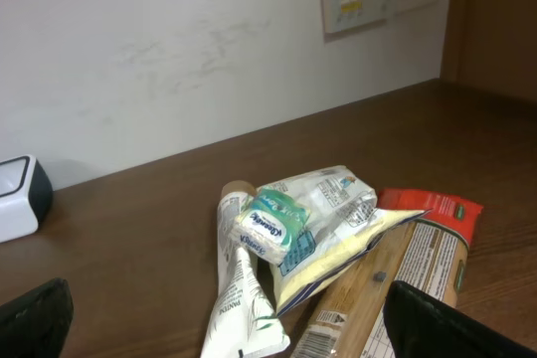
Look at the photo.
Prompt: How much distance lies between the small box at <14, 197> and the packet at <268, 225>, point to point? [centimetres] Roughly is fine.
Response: Just about 41 centimetres.

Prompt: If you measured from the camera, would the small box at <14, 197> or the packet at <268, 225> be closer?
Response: It looks like the packet is nearer.

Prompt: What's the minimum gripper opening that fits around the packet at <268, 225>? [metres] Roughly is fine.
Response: Maybe 0.05 metres.

